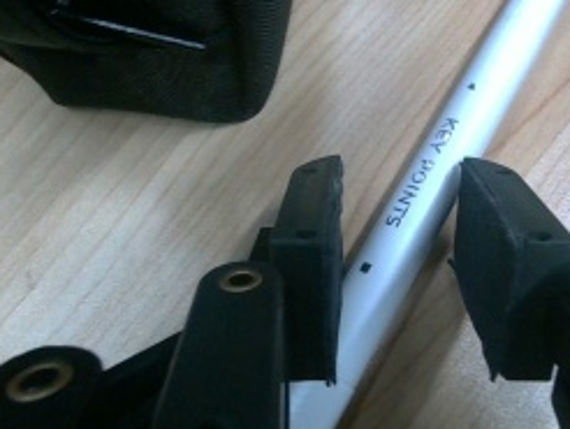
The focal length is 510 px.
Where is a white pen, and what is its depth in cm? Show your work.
Position in the image: (466, 135)
Edge pixels: (393, 186), (446, 215)
Size in the image = √((446 - 393)² + (215 - 186)²) = 60 px
Physical size ≈ 1.2 cm
Depth = focal length × physical size / size in the image = 510 × 1.2 / 60 = 10.2 cm
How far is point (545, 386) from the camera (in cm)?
10.3
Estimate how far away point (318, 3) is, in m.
0.14
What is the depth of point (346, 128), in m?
0.12
